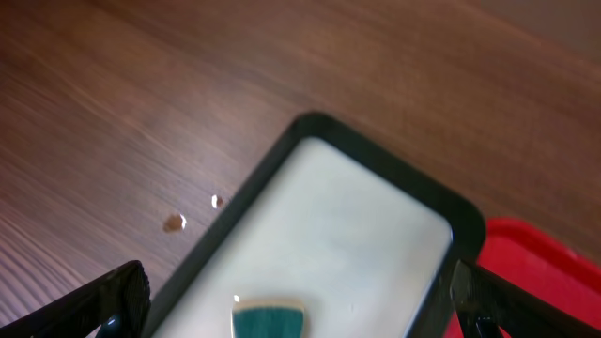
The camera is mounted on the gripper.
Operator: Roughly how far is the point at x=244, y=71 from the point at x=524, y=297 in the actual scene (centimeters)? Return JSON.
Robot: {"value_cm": 32.5}
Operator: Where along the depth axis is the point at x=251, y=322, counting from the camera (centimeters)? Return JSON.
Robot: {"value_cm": 24.4}
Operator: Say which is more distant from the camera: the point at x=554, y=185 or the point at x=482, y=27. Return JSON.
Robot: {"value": "point at x=482, y=27"}
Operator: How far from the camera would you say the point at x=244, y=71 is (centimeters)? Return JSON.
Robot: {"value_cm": 34.0}
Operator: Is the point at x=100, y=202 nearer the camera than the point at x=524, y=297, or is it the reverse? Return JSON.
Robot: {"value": "point at x=524, y=297"}
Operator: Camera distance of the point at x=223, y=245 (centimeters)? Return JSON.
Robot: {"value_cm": 26.7}
